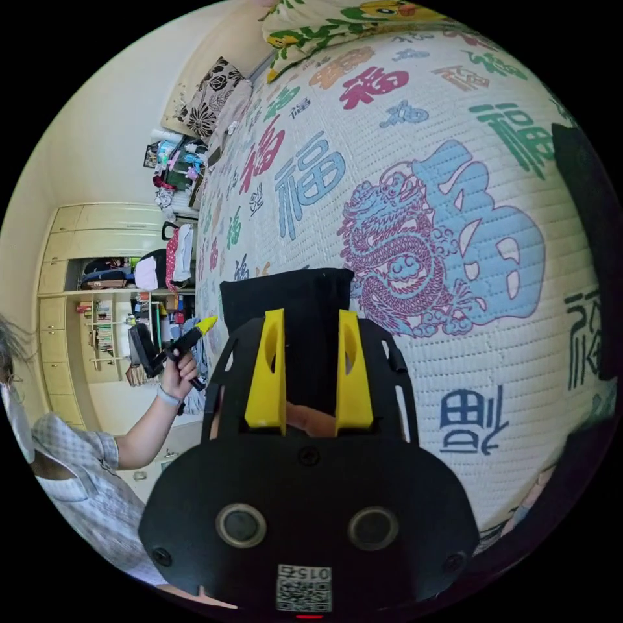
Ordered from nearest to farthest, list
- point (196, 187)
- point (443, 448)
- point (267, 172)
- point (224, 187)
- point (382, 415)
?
point (382, 415), point (443, 448), point (267, 172), point (224, 187), point (196, 187)

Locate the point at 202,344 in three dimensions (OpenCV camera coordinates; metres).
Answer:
(-0.545, 0.140, 0.794)

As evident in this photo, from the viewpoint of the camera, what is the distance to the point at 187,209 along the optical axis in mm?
1518

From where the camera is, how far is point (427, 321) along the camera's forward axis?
13.2cm

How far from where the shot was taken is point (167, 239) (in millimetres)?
1459

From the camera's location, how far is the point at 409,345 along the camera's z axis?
0.143 metres

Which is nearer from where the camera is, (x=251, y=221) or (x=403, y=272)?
(x=403, y=272)

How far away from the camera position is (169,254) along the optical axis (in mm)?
1488

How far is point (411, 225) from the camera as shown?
0.439ft

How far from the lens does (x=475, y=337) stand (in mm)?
105

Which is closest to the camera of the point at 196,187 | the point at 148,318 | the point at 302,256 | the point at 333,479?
the point at 333,479

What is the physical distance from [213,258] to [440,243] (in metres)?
0.691

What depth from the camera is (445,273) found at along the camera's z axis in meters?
0.119

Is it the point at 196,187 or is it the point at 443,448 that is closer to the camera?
the point at 443,448

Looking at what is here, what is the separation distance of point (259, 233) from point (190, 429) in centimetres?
341.5

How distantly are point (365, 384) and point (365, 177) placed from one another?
7.90 inches

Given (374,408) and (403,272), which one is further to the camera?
(403,272)

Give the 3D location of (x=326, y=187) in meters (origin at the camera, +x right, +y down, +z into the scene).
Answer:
(0.016, -0.163, 0.198)

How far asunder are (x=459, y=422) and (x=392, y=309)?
0.117m

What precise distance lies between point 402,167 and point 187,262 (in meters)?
1.660

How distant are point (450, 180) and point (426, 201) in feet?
0.103

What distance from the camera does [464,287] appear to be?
110mm

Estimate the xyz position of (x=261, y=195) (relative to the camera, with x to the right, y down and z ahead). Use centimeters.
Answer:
(-10.7, -24.6, 31.6)
